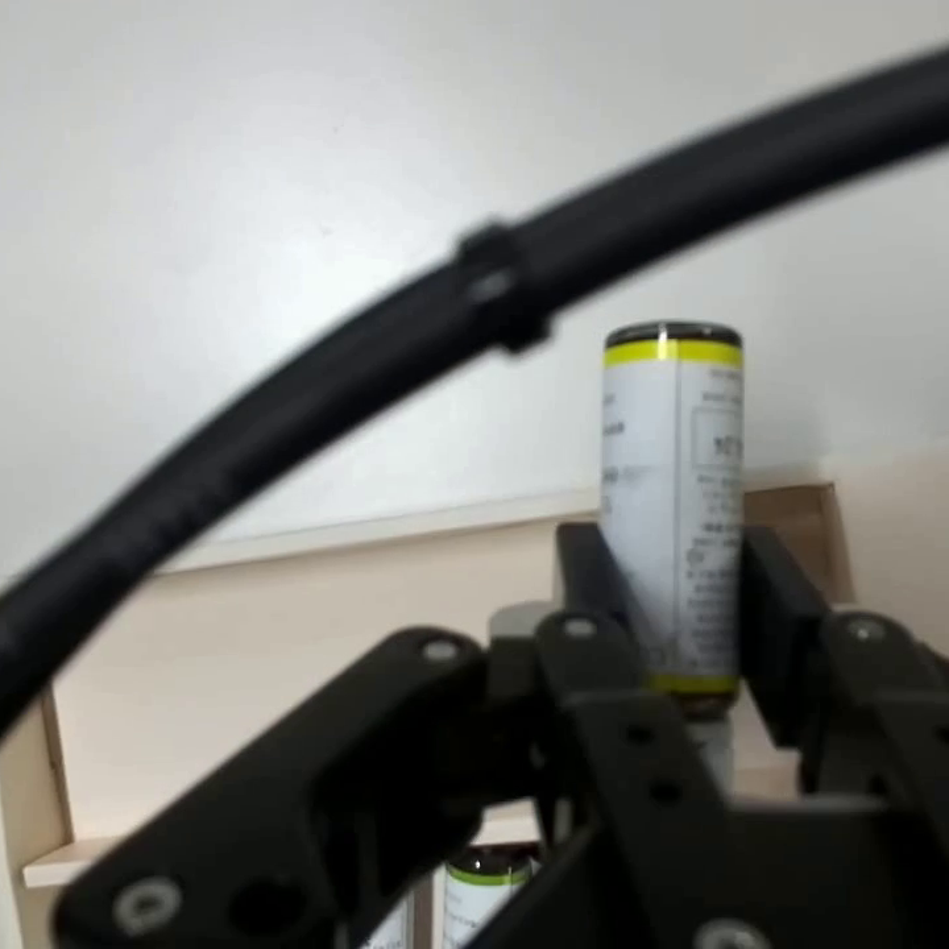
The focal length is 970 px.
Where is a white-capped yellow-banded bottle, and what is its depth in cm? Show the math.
Location: (670, 518)
Opposite edges: (600, 519), (742, 519)
Size in the image = 742 - 600 = 142 px
Real size ≈ 2.3 cm
Depth = focal length * real size / size in the image = 970 * 2.3 / 142 = 15.7 cm
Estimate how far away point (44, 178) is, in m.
0.303
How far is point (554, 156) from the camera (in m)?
0.283
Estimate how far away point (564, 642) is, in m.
0.124
